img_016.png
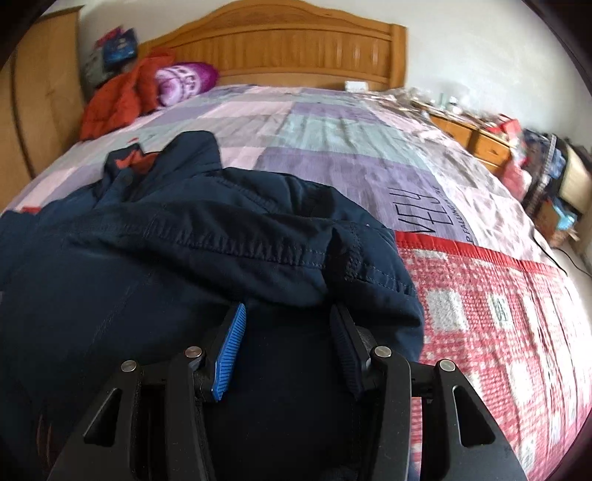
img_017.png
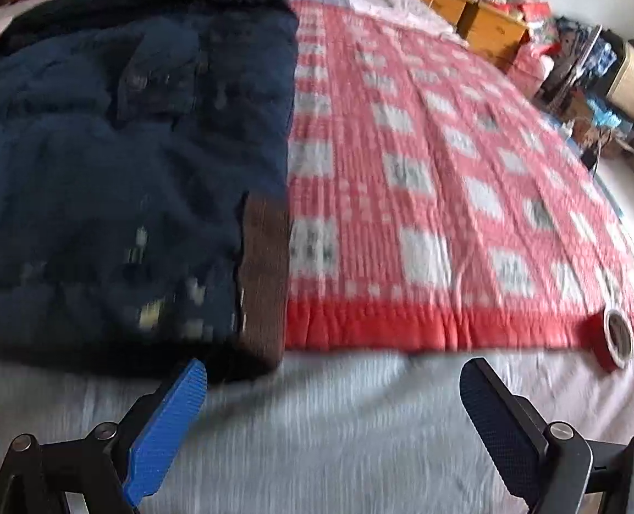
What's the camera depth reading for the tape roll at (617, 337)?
201 mm
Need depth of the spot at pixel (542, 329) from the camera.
196 mm
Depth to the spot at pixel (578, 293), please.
226 mm
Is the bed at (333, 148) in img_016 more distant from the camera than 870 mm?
No
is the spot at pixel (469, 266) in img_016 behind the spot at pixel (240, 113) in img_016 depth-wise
No
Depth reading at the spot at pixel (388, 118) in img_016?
689 mm
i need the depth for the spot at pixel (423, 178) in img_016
345 mm
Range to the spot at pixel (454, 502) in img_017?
126 mm
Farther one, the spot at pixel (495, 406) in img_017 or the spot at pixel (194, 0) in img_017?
The spot at pixel (194, 0) in img_017
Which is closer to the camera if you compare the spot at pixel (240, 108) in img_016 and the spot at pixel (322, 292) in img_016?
The spot at pixel (322, 292) in img_016
